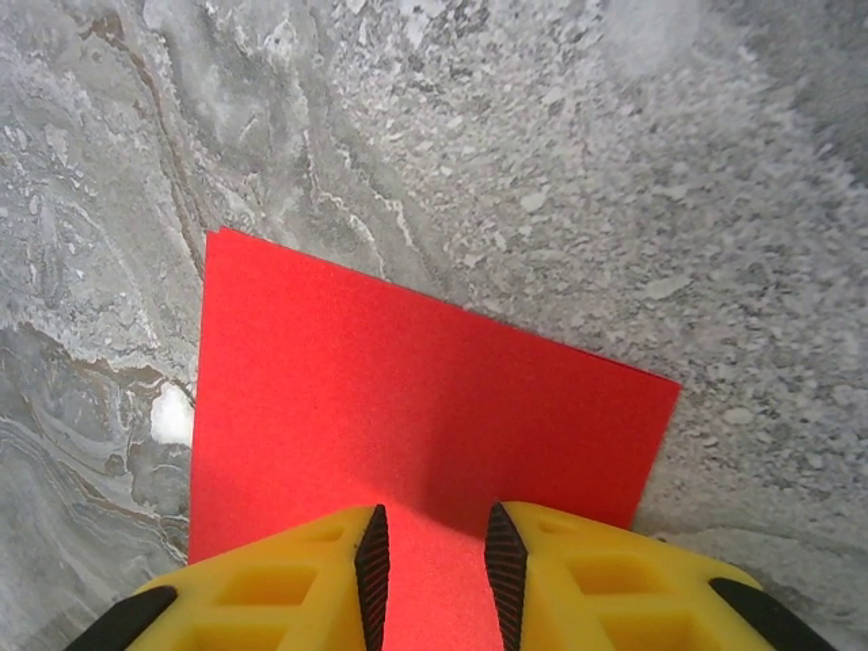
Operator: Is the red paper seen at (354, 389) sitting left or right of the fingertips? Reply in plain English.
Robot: Looks like left.
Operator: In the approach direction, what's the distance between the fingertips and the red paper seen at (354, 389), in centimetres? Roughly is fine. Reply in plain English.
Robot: Roughly 2 cm ahead of the tips.
